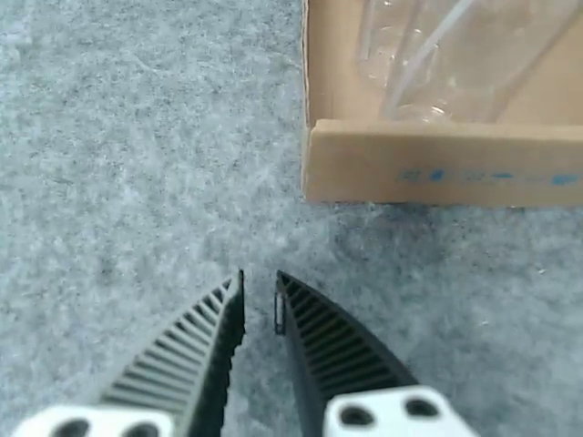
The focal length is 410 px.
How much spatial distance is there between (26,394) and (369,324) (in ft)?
0.42

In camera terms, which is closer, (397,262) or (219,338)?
(219,338)

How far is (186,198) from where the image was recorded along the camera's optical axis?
16.8 centimetres

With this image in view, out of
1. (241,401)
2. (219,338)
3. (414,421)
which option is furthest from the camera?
(241,401)

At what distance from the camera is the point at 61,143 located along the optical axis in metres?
0.18

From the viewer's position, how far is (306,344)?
0.10 m

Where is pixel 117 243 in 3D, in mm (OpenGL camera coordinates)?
(-69, -9, -164)

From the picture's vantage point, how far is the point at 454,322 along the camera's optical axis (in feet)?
0.49

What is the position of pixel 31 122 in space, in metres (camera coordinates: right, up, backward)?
(-0.115, 0.044, -0.183)

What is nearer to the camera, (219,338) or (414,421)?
(414,421)

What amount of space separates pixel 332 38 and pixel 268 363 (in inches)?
5.67

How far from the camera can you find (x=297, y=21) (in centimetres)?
19.3

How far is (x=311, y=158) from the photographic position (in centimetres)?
13.3

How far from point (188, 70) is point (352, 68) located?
2.94 inches

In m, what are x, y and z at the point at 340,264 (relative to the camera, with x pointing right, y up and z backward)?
(0.019, -0.016, -0.157)

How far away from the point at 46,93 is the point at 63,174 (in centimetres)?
4.3

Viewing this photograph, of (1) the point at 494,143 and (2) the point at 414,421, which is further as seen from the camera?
(1) the point at 494,143

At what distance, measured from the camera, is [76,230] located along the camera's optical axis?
0.17 metres

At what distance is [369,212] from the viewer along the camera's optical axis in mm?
163

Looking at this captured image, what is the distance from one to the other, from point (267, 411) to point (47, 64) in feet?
0.60

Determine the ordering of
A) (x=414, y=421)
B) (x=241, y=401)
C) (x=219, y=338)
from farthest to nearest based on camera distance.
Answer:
(x=241, y=401) > (x=219, y=338) > (x=414, y=421)

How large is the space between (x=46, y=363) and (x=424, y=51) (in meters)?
0.20

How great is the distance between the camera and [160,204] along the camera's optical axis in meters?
0.17
